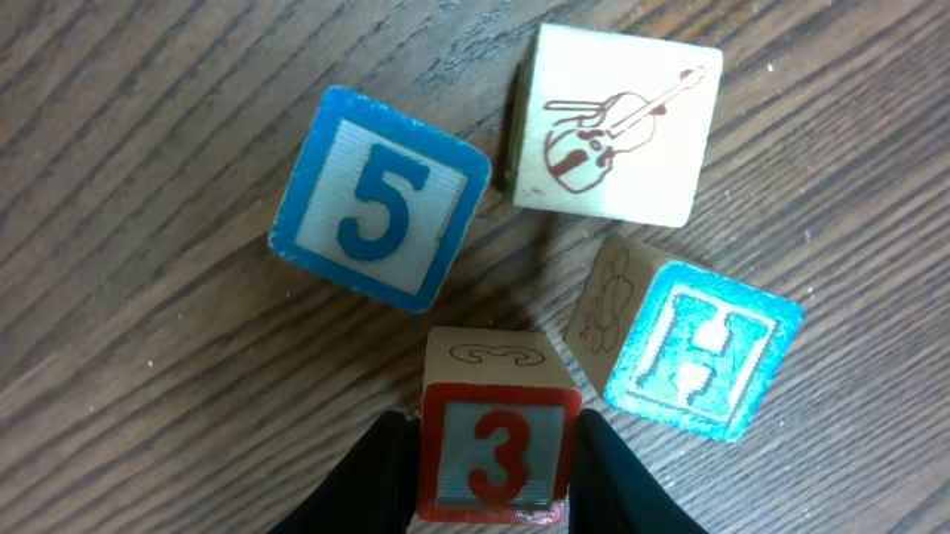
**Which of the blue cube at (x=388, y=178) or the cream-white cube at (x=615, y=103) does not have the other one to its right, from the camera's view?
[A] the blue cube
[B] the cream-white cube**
B

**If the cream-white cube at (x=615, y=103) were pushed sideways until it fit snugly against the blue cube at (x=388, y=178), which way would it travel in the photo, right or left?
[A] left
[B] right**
A

